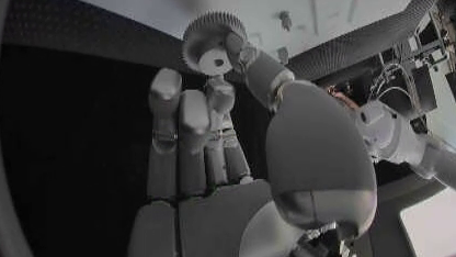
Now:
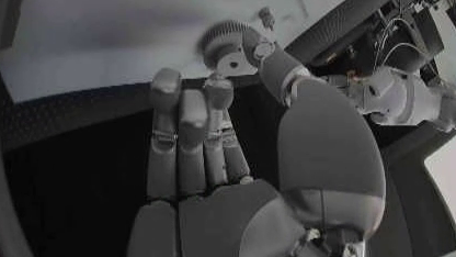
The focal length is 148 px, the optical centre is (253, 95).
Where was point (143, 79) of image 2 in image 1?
[168, 32]
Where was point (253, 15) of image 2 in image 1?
[274, 14]
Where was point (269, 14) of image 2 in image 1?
[288, 18]
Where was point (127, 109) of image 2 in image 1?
[141, 57]
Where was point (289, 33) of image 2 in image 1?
[300, 43]
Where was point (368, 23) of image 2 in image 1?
[368, 66]
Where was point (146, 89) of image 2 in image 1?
[166, 44]
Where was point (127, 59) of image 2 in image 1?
[166, 6]
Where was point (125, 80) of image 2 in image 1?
[154, 25]
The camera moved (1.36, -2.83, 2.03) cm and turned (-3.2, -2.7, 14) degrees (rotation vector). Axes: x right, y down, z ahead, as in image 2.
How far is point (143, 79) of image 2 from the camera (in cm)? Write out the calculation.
In image 1: (168, 32)
Lens distortion: too large to triangulate
Depth by eye ≈ 12.9 cm
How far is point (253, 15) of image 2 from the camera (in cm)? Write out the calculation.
In image 1: (274, 14)
Lens distortion: too large to triangulate
Depth by eye ≈ 15.0 cm
